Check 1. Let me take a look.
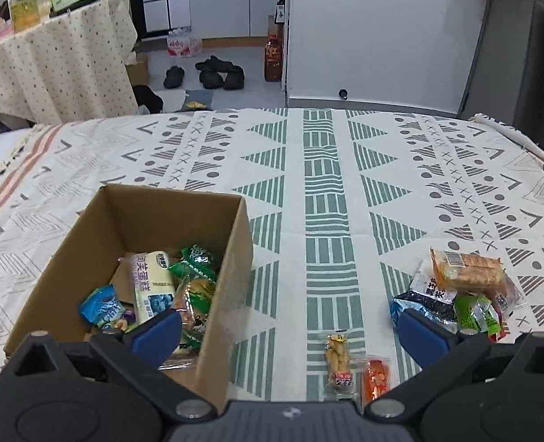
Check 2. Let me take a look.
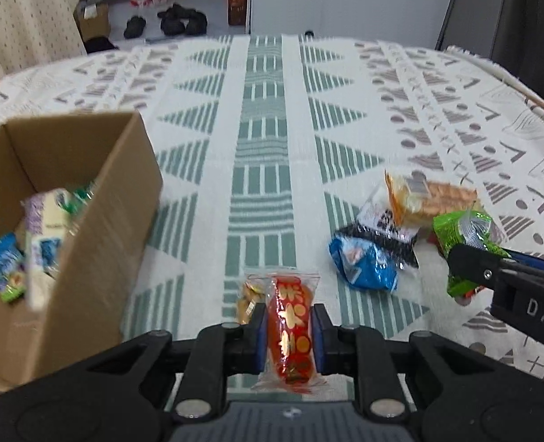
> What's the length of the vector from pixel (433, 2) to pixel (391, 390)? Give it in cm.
~173.9 cm
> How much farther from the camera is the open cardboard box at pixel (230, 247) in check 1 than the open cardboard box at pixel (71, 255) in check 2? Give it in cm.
10.8 cm
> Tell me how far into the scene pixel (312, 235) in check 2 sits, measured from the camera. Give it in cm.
~27.3 cm
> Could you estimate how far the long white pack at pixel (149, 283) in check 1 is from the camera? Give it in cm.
~29.8 cm
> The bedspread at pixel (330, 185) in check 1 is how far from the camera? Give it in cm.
~46.9 cm
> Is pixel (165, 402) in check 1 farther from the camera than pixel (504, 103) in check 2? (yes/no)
no
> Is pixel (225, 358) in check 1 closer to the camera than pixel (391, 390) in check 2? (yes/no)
no
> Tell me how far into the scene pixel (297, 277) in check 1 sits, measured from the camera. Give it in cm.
~35.3 cm
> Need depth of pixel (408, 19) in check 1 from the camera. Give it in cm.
~125.0 cm
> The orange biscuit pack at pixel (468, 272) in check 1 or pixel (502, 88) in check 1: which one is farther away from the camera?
pixel (502, 88) in check 1
